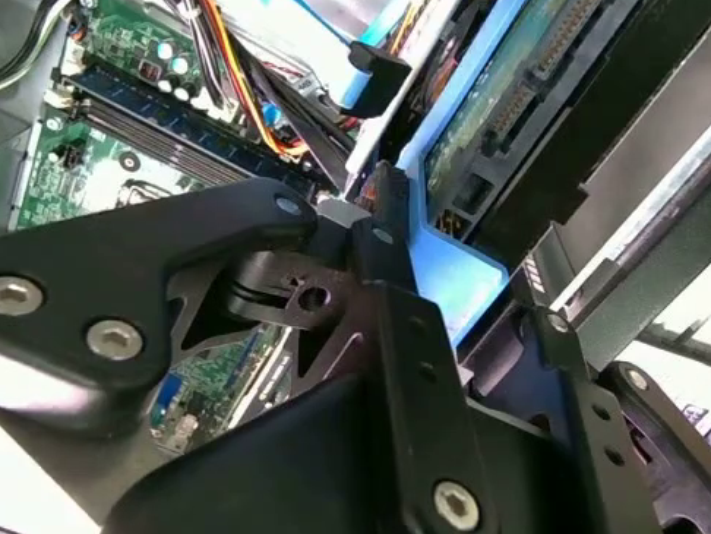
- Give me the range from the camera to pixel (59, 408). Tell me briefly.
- It's about 6.5 centimeters away.
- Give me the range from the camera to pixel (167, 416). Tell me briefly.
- It's about 41.4 centimeters away.
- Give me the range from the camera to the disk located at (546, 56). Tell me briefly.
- It's about 11.7 centimeters away.
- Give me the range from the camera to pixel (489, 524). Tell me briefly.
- It's about 6.3 centimeters away.
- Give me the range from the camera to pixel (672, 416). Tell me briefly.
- It's about 10.8 centimeters away.
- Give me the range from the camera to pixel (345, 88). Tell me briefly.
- It's about 11.2 centimeters away.
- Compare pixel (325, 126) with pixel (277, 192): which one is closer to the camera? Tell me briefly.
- Pixel (277, 192) is nearer.
